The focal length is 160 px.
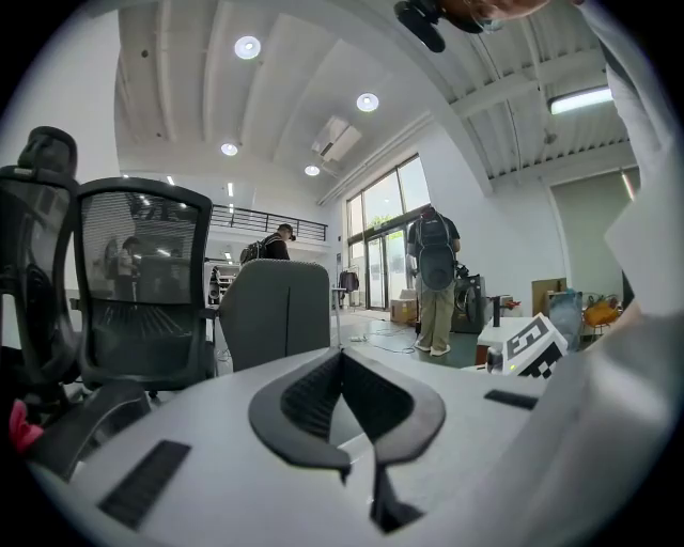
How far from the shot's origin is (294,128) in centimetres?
402.5

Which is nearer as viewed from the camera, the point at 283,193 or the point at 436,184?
the point at 436,184

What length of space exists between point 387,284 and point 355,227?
2638 millimetres

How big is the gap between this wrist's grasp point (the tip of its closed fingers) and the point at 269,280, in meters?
0.444

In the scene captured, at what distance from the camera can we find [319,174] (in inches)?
237.92

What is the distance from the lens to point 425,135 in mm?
3310

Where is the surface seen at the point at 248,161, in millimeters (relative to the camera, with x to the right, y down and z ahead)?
(-3360, -3989, 4718)

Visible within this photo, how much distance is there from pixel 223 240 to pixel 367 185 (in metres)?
5.376

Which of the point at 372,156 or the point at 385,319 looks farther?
the point at 372,156

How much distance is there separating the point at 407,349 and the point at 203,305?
203.9 centimetres

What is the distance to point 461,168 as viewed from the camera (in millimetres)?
2704

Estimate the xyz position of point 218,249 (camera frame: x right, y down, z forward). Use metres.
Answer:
(-4.289, -0.765, 4.833)

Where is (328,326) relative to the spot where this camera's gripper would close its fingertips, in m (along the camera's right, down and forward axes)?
(-0.058, 0.171, 0.522)

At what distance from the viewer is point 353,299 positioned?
597.9cm

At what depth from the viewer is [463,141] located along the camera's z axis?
133.9 cm

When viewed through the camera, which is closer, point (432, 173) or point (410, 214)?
point (432, 173)

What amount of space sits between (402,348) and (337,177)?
623.6cm

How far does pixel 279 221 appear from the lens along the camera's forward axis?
231.04 inches

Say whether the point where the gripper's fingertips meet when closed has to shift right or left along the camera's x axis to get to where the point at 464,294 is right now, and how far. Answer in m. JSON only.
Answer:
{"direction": "right", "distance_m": 1.958}

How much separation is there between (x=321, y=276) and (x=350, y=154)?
20.481 feet

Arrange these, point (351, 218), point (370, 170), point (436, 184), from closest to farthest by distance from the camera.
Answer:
point (436, 184) < point (370, 170) < point (351, 218)

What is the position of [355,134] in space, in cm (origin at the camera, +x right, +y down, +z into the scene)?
(42.6, -406.5, 390.2)

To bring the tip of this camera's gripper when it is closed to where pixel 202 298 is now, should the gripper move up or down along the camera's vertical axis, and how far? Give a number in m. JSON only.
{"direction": "down", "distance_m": 0.035}

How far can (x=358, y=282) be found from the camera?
5657mm

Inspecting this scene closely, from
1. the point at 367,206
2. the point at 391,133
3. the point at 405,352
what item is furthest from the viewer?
the point at 367,206

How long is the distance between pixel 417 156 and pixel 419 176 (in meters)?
0.732

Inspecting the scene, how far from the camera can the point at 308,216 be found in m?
6.687
